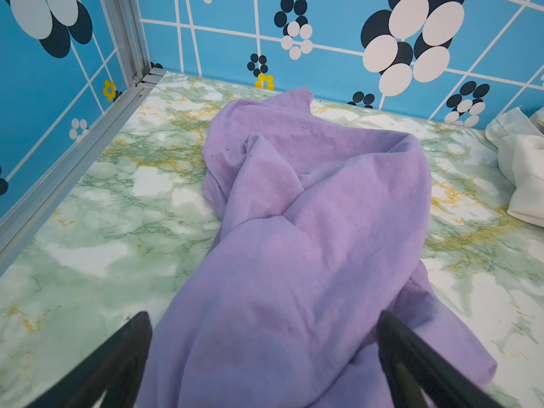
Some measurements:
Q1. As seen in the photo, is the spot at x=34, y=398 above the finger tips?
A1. No.

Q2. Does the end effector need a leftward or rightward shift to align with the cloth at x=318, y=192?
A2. The lateral correction needed for the cloth at x=318, y=192 is to the right.

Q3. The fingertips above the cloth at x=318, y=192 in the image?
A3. No.

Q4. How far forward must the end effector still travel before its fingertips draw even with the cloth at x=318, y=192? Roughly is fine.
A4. Counting only the direction the gripper points, the cloth at x=318, y=192 is ahead of the jaw tips by 5in.

